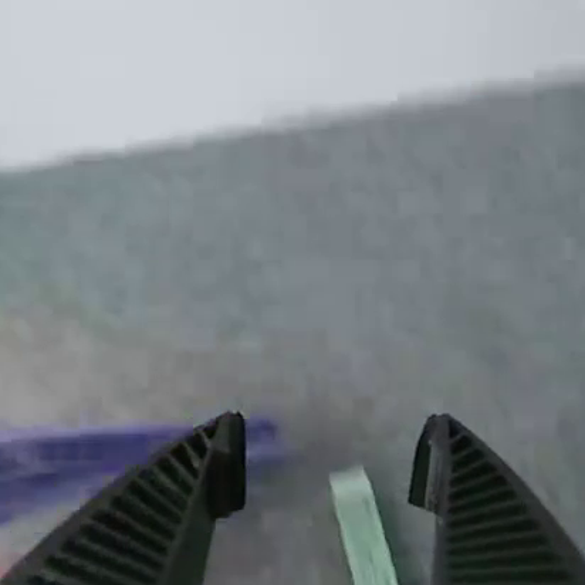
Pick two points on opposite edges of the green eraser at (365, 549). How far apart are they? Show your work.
True size ≈ 1.7 cm
Endpoints: (346, 555), (388, 543)
Apparent size = sqrt((388 - 346)^2 + (555 - 543)^2) = 44 px
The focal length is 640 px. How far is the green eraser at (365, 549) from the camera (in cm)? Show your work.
Distance = focal length * true size / apparent size = 640 * 1.7 / 44 = 24.7 cm
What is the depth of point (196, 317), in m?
0.372
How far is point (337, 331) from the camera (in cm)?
33.6
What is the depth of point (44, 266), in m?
0.442
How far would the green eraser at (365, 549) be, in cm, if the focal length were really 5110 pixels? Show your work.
Distance = focal length * true size / apparent size = 5110 * 1.7 / 44 = 197.4 cm
